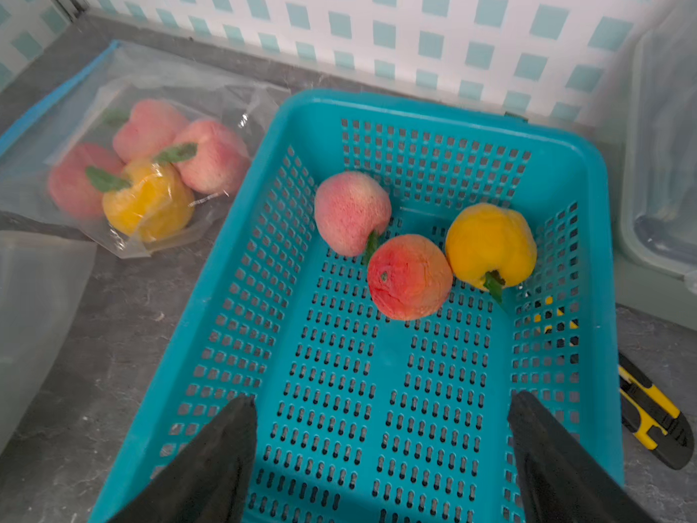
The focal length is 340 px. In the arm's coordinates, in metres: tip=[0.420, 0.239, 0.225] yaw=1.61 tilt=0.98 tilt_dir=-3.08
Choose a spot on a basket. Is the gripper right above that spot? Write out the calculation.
Basket: at (241, 255)
Where the gripper would land: (389, 432)
Gap right in the image ≈ -0.107 m
Gap up in the image ≈ 0.104 m
Image right, in the arm's axes = (cos(yaw), sin(yaw)) = (cos(1.61), sin(1.61)) = (-0.039, 0.999)
Image up, in the arm's axes = (-sin(yaw), cos(yaw)) = (-0.999, -0.039)
Move = gap right · image right + gap up · image up = -0.107 · (-0.039, 0.999) + 0.104 · (-0.999, -0.039) = (-0.100, -0.111) m
Target = tip + move = (0.420, 0.239) + (-0.100, -0.111) = (0.320, 0.128) m
Length of the move = √((-0.100)² + (-0.111)²) = 0.149 m
Lined up (within 0.02 m)? 0.149 ≥ 0.02, so no
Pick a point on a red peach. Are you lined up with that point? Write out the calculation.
Red peach: at (409, 276)
Where the gripper would land: (389, 432)
Gap right in the image ≈ 0.016 m
Gap up in the image ≈ 0.099 m
Image right, in the arm's axes = (cos(yaw), sin(yaw)) = (cos(1.61), sin(1.61)) = (-0.039, 0.999)
Image up, in the arm's axes = (-sin(yaw), cos(yaw)) = (-0.999, -0.039)
Move = gap right · image right + gap up · image up = 0.016 · (-0.039, 0.999) + 0.099 · (-0.999, -0.039) = (-0.100, 0.012) m
Target = tip + move = (0.420, 0.239) + (-0.100, 0.012) = (0.320, 0.251) m
Length of the move = √((-0.100)² + 0.012²) = 0.101 m
Lined up (within 0.02 m)? 0.101 ≥ 0.02, so no
